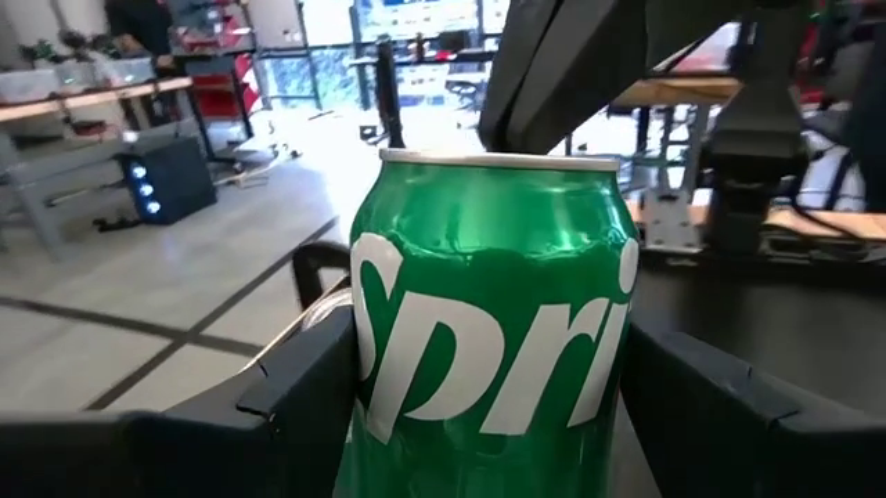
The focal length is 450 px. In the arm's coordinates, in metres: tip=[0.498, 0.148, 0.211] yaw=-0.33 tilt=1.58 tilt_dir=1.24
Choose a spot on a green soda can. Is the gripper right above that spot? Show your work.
Green soda can: pixel (492, 318)
Spot straight below the gripper: (488, 331)
Gap right in the picture ≈ -0.001 m
Gap up in the picture ≈ -0.028 m, ignoring height (the point only appears above the landing spot because of the viewpoint)
Picture right, in the arm's axes = (cos(yaw), sin(yaw)) = (cos(-0.33), sin(-0.33)) = (0.946, -0.324)
Picture up, in the arm's axes = (-sin(yaw), cos(yaw)) = (0.324, 0.946)
Move = gap right × picture right + gap up × picture up = -0.001 × (0.946, -0.324) + (-0.028) × (0.324, 0.946) = (-0.010, -0.026) m
New position = tip + move = (0.498, 0.148) + (-0.010, -0.026) = (0.488, 0.122) m
Length of the move = √((-0.010)² + (-0.026)²) = 0.028 m
Lined up (within 0.02 m)? 0.028 ≥ 0.02, so no
